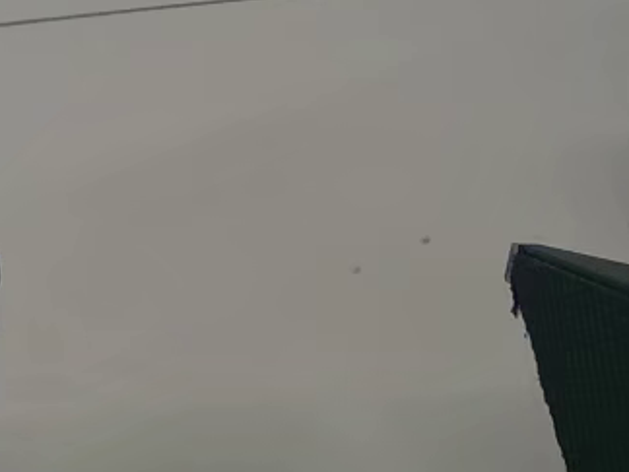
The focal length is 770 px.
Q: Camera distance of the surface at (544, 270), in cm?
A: 10.0 cm.
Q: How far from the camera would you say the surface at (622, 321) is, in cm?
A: 8.4 cm.
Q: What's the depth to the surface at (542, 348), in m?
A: 0.101 m.
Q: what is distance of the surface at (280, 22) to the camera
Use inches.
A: 10.5 in.
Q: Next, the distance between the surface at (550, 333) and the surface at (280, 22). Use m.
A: 0.195 m.
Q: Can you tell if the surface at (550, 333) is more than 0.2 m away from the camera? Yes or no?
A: No.
